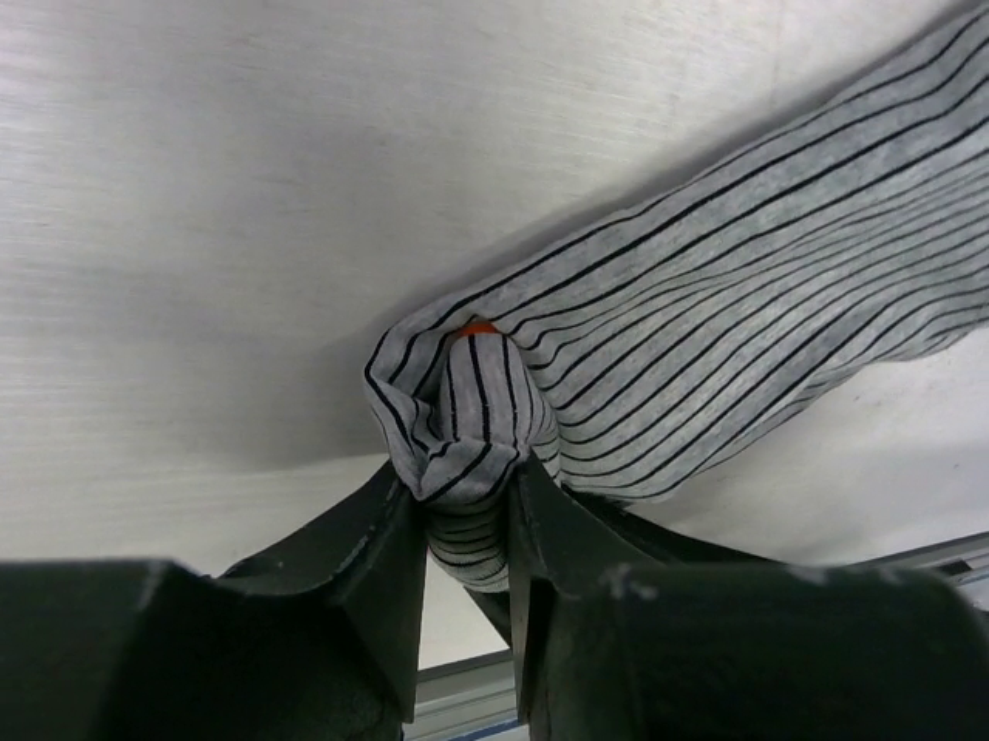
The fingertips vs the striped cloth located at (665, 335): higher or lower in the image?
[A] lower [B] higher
A
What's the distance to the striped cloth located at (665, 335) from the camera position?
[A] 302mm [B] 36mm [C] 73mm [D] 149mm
D
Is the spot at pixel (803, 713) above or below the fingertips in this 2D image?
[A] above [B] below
B
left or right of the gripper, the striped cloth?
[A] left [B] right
B
